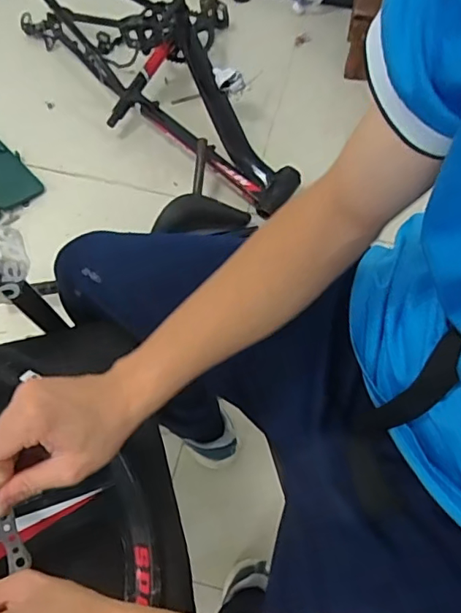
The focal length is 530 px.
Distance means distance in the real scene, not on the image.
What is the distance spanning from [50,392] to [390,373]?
0.308 metres

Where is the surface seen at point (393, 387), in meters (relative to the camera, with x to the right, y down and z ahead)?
(0.150, 0.076, 0.491)

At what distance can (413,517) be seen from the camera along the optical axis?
0.464m

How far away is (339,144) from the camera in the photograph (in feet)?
4.631

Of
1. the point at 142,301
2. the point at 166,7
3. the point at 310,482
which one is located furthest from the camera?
the point at 166,7

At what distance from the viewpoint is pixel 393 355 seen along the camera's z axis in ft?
1.658

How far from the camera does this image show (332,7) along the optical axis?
1.602 metres

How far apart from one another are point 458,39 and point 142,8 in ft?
4.230

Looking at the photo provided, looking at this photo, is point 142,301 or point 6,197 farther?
point 6,197

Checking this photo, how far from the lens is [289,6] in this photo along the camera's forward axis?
160.9cm

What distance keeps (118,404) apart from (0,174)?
106.8 centimetres

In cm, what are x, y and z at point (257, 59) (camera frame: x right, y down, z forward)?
(7.0, -67.2, 151.0)

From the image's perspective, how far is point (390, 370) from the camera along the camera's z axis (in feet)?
1.645

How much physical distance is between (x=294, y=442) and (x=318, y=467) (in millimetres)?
33

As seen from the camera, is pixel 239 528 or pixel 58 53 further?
pixel 58 53

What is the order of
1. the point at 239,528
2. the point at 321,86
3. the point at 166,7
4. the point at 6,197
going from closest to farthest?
the point at 239,528, the point at 6,197, the point at 166,7, the point at 321,86

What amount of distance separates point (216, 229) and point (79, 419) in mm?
870

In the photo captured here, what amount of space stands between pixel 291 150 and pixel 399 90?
1103mm

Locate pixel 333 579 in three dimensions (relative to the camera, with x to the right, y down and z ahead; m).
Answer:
(0.086, 0.229, 0.428)

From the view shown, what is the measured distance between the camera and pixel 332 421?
1.695 ft

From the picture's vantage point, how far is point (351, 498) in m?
0.477

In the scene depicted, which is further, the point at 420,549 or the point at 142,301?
the point at 142,301

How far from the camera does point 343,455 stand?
0.501 m
